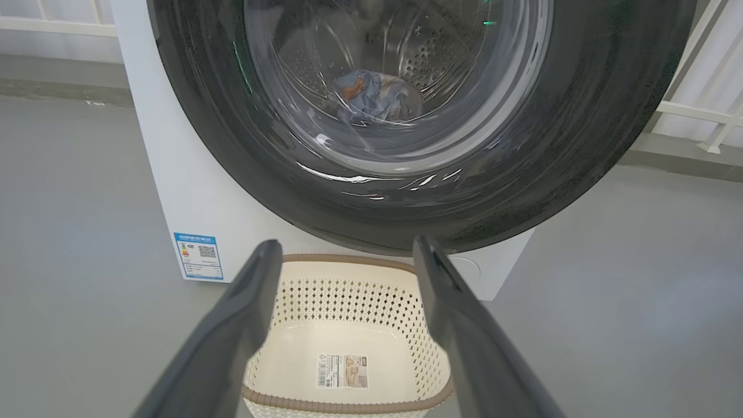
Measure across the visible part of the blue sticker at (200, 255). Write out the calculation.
Real size ≈ 6.6 cm
Opposite edges: (180, 259), (218, 253)
Apparent size = √((218 − 180)² + (259 − 253)²) = 38 px
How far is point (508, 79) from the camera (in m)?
0.382
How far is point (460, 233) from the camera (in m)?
0.382
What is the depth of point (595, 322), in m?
0.630
